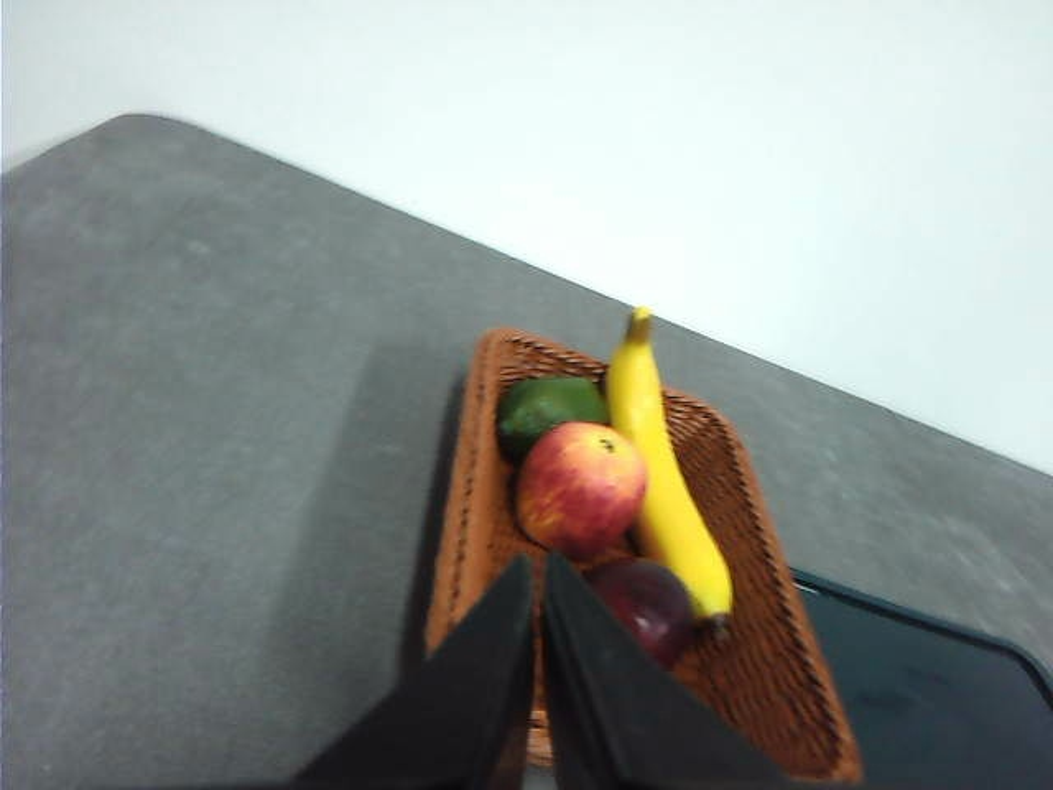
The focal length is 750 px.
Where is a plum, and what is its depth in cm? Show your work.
Location: (645, 608)
Opposite edges: (614, 561), (688, 645)
Span in pixels = √((688 − 614)² + (645 − 561)²) = 112 px
Real span ≈ 4.9 cm
Distance from the camera = focal length × real span / span in pixels = 750 × 4.9 / 112 = 32.8 cm
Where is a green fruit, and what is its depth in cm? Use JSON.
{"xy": [547, 410], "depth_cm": 44.0}
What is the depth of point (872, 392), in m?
0.874
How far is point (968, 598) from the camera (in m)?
0.604
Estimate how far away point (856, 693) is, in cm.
44.9
